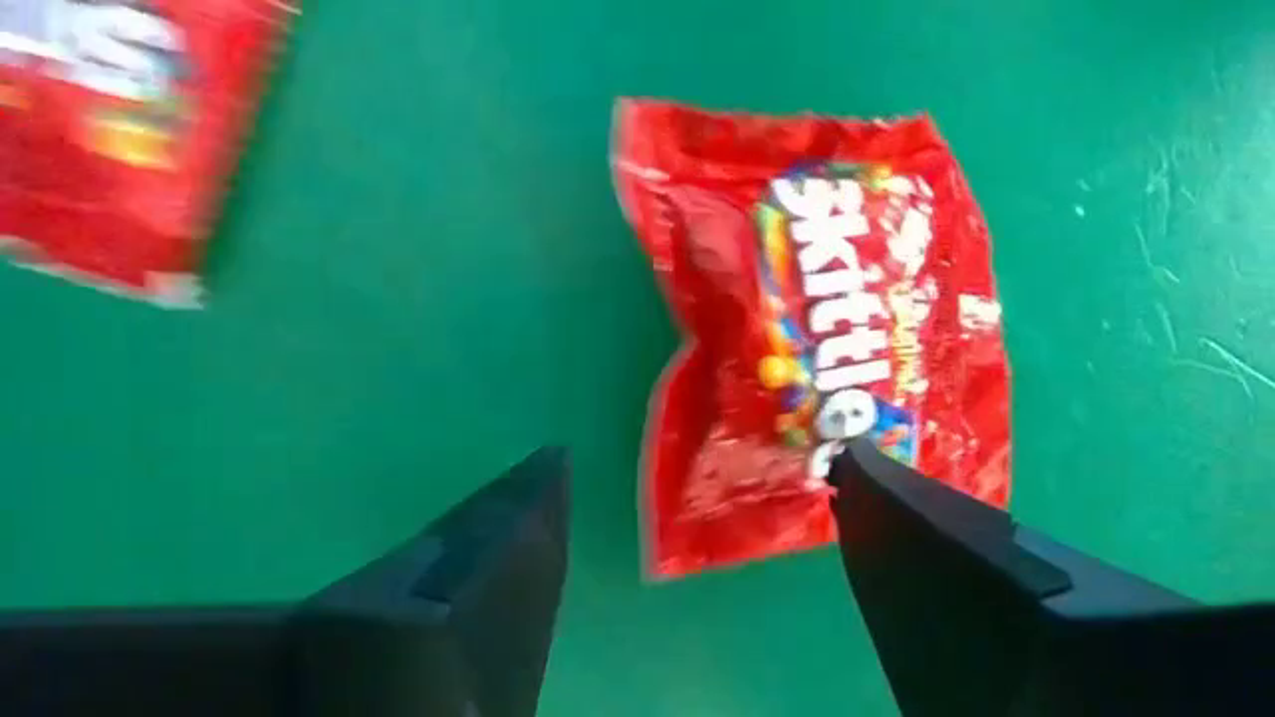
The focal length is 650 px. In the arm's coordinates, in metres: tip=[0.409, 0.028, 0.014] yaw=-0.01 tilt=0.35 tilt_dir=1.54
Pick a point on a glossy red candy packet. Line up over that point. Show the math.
Glossy red candy packet: pixel (803, 216)
Where the gripper would land: (706, 462)
Error right in the image ≈ 0.017 m
Error up in the image ≈ 0.043 m
Image right, in the arm's axes = (cos(yaw), sin(yaw)) = (cos(-0.01), sin(-0.01)) = (1.000, -0.010)
Image up, in the arm's axes = (-sin(yaw), cos(yaw)) = (0.010, 1.000)
Move = error right * image right + error up * image up = 0.017 * (1.000, -0.010) + 0.043 * (0.010, 1.000) = (0.017, 0.043) m
New position = tip + move = (0.409, 0.028) + (0.017, 0.043) = (0.426, 0.071) m
Distance to move = sqrt(0.017^2 + 0.043^2) = 0.046 m
Already lined up (within 0.02 m)? 0.046 >= 0.02, so no
